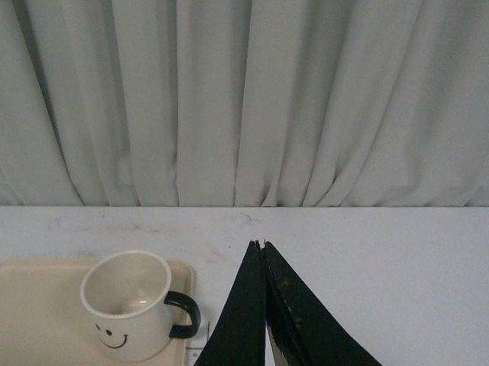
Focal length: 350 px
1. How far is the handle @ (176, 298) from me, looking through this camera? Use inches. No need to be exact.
Approximately 14 in.
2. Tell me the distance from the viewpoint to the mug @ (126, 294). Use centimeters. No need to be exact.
That's 44 cm.
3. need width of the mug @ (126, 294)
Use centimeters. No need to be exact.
I'd say 9 cm.
